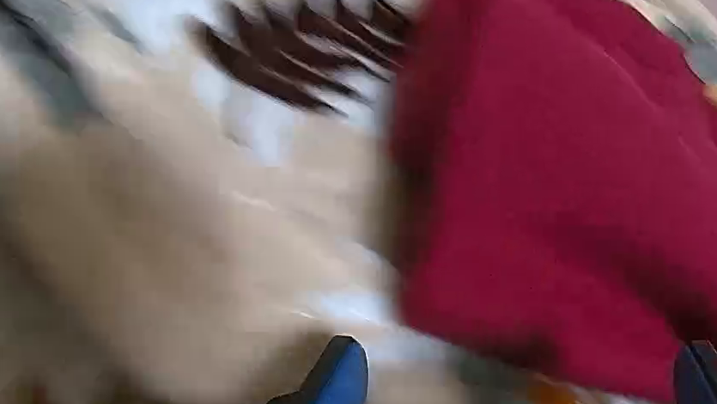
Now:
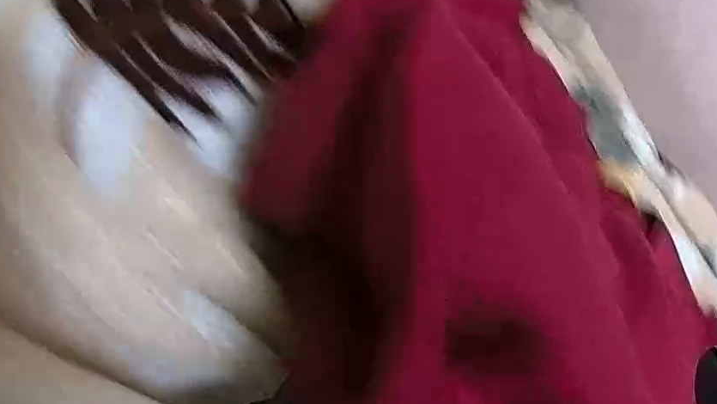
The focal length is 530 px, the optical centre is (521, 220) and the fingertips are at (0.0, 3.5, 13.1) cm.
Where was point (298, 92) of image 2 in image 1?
[416, 62]
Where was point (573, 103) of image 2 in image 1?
[667, 40]
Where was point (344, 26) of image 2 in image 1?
[439, 13]
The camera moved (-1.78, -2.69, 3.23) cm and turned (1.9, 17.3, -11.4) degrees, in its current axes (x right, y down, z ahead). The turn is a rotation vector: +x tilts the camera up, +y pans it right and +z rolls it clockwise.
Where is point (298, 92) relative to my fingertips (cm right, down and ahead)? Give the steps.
Match in image 1: (416, 62)
Lens distortion: noticeable, but triangulation still works here
With the camera's turn undone = (416, 62) rotated by (-1.9, -17.3, 11.4) degrees = (273, 29)
Disparity in y = 29 − 92 = -63 px
Pixels from centre = 29 − 220 = -191 px
Depth = (focal length × move down − pixels from centre × move ahead) ÷ disparity = (530 × (-2.69) − (-191) × 3.23) ÷ (-63) = (-1425.7 − (-616.93)) ÷ (-63) = -808.77 ÷ (-63) = 12.8 cm
Right of the camera ≈ -5.9 cm
Down from the camera ≈ -3.4 cm
From the fingertips = (right, down, depth) − fingertips = (-5.9, -3.4, 12.8) − (0.0, 3.5, 13.1) = (-5.9, -6.9, -0.3) cm
Would closing now pinch that exact spot? no
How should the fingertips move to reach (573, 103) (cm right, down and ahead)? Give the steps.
Match in image 1: (667, 40)
Lens distortion: too large to triangulate
Depth ≈ 34.6 cm
Right of the camera ≈ 3.5 cm
Down from the camera ≈ -7.8 cm
From the fingertips = (right, down, depth) − fingertips = (3.5, -7.8, 34.6) − (0.0, 3.5, 13.1) = (3.5, -11.3, 21.5) cm
Would closing now pinch that exact spot? no
